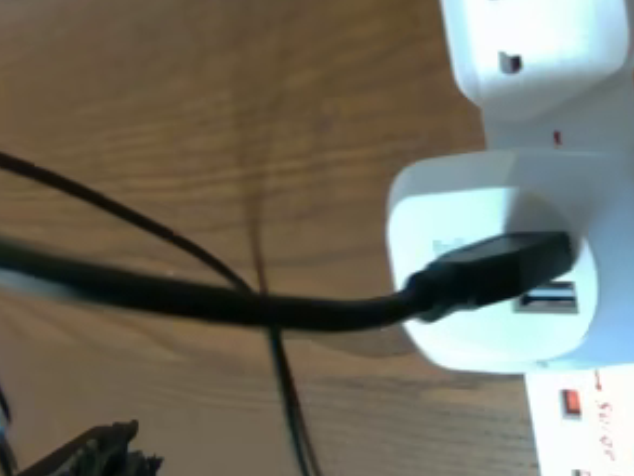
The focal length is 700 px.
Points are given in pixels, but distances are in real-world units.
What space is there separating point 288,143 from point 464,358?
13.4 cm

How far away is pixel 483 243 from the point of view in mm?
131

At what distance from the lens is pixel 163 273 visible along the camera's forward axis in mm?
350

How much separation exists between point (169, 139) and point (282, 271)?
0.08 metres

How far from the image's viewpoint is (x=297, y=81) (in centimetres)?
25.9

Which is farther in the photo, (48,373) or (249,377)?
(48,373)

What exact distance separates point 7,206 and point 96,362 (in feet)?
0.37

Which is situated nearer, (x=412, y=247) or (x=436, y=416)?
(x=412, y=247)

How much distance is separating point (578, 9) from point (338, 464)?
8.12 inches

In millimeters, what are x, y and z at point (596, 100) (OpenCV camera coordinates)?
(64, -31, 151)

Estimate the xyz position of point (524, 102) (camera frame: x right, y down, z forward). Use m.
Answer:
(0.050, -0.033, 0.163)

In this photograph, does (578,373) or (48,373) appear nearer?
(578,373)

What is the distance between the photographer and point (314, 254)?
273 millimetres

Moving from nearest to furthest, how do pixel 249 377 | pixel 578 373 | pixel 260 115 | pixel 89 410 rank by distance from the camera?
1. pixel 578 373
2. pixel 260 115
3. pixel 249 377
4. pixel 89 410

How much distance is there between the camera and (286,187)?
0.905 ft

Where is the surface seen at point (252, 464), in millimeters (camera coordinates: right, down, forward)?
(-27, 102, 334)

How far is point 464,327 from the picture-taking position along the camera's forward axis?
0.15 metres

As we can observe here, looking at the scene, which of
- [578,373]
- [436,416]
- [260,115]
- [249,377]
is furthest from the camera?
[249,377]

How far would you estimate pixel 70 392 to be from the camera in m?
0.45

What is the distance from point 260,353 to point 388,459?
0.243ft

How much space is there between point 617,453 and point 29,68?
356 millimetres

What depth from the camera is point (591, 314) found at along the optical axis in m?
0.13

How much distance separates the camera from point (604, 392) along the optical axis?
16.7cm
